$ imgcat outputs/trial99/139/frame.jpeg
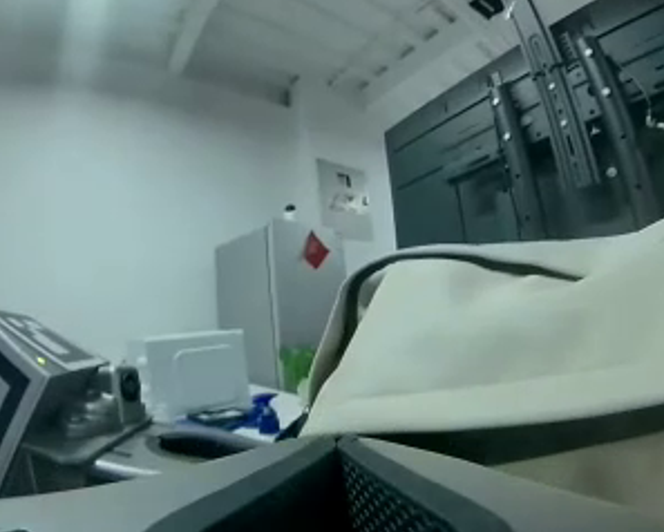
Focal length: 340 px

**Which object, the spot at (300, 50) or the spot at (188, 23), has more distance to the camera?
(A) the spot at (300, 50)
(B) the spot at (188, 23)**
(A)

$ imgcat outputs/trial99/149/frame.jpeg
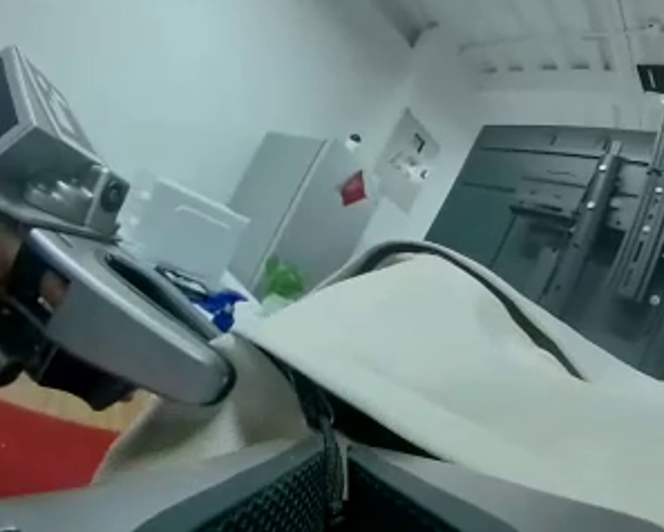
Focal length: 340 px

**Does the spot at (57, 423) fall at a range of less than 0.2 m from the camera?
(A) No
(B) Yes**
(A)

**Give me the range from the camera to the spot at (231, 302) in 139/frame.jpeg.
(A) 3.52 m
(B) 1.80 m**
(B)

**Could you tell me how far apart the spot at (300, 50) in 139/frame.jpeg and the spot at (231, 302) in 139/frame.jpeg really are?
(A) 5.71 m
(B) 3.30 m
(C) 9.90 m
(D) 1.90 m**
(D)

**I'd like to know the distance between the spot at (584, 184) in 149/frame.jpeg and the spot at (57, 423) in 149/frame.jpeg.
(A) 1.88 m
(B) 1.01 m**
(B)

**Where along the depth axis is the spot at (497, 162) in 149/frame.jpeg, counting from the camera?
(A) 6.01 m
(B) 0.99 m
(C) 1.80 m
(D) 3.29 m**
(B)

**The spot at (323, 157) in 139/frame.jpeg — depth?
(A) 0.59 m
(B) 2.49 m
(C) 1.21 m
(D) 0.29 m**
(B)

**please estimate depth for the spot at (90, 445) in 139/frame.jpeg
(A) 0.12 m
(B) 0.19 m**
(A)

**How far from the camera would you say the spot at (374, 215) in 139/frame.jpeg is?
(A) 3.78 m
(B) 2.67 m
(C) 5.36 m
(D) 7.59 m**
(B)

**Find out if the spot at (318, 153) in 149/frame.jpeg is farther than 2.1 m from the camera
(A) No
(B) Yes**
(A)

